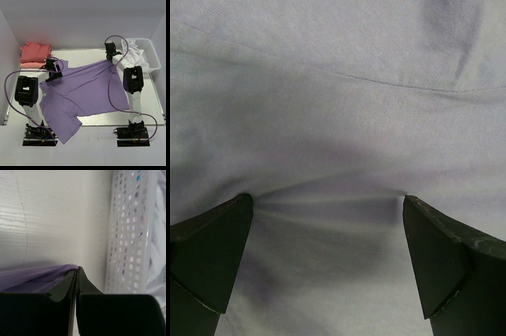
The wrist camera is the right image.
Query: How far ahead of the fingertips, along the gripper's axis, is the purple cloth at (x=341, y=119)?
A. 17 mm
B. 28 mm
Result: B
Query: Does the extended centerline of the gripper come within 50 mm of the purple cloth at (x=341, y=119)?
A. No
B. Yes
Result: B
